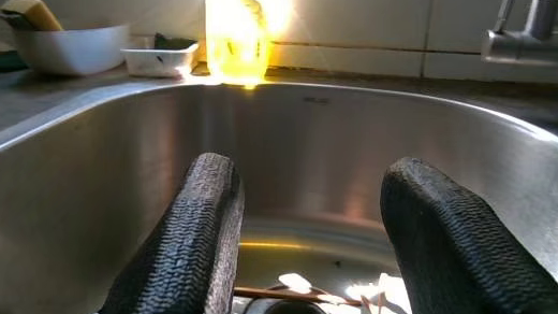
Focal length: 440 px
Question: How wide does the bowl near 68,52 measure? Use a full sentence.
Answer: To fit around the bowl near 68,52, the fingers should spread 5.4 cm.

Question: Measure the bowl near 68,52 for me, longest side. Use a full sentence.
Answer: The overall length of the bowl near 68,52 works out to 11.6 cm.

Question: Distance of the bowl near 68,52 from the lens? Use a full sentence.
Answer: The bowl near 68,52 sits 49.6 cm from the camera.

